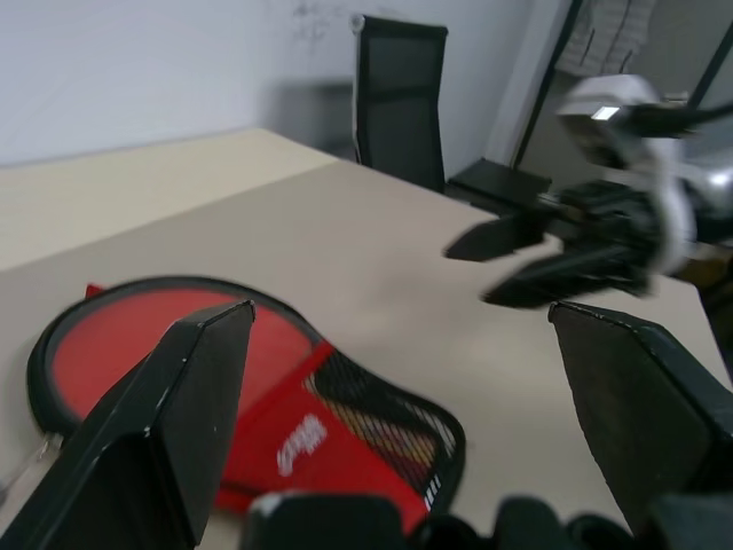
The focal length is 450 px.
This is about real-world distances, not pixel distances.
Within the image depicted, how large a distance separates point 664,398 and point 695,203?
0.226 m

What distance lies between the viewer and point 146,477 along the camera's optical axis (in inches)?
2.36

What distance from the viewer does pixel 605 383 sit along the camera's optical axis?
0.082 meters

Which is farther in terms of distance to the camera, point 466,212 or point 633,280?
point 466,212

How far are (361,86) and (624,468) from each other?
0.886m

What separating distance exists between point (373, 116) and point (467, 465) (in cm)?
76.4

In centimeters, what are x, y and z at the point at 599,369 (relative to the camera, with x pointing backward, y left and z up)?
(-8.4, -4.3, -1.7)

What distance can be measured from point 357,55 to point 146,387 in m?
0.889

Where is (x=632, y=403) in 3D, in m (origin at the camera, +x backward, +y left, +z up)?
(-0.074, -0.044, -0.021)

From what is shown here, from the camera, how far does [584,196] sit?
0.244 meters

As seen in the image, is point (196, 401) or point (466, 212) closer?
point (196, 401)

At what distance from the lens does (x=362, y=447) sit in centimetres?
25.8

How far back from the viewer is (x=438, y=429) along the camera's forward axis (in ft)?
0.934

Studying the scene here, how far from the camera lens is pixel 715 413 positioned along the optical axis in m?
0.060

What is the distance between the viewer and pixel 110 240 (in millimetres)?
438

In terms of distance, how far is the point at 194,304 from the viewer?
0.356m

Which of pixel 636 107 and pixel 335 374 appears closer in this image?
pixel 636 107

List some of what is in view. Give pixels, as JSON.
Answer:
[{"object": "black chair", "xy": [401, 96]}]
